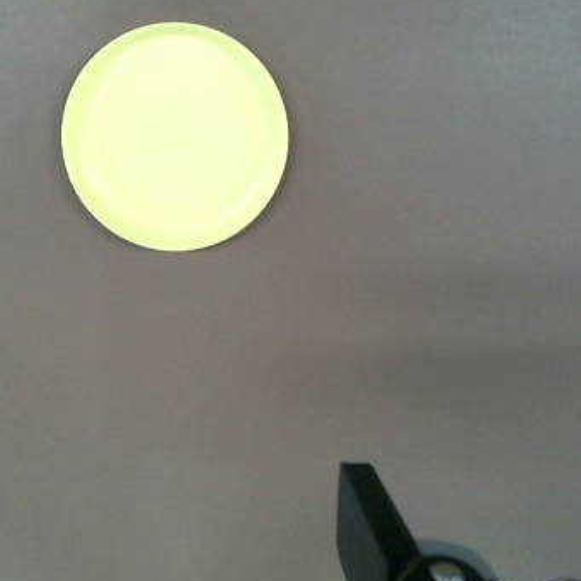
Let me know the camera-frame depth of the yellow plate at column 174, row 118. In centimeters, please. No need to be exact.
Depth: 54cm.

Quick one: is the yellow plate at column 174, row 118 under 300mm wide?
Yes

